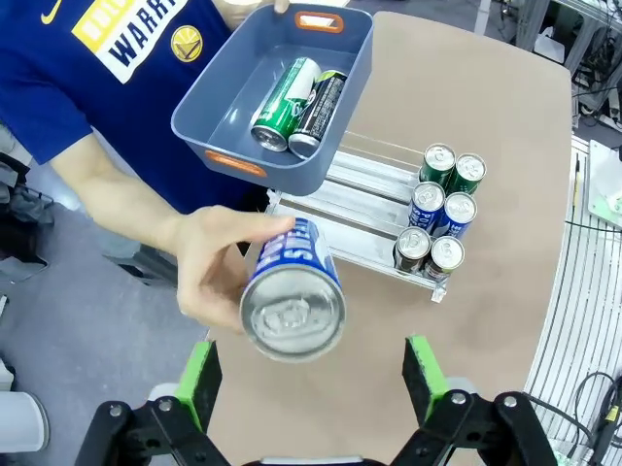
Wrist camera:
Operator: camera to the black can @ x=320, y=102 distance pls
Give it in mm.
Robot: Approx. 406 millimetres
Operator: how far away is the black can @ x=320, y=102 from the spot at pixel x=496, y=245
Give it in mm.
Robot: Approx. 442 millimetres
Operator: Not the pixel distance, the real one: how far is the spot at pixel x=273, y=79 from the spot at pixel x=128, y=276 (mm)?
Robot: Approx. 1606 millimetres
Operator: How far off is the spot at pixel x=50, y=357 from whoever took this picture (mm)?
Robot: Approx. 1604 millimetres
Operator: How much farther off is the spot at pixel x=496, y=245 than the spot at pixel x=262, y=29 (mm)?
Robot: Approx. 138 millimetres
